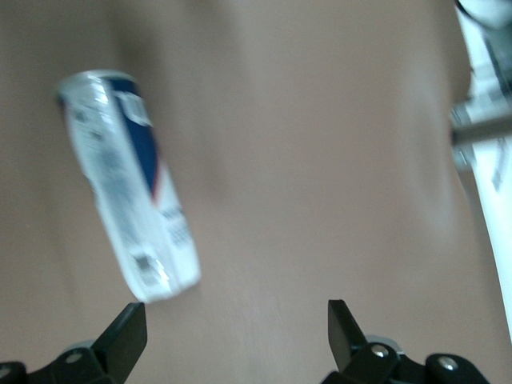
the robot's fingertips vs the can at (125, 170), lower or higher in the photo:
Lower
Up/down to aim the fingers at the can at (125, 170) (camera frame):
Up
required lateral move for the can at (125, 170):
Left
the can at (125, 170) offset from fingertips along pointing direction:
131 millimeters
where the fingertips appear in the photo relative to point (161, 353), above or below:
Above
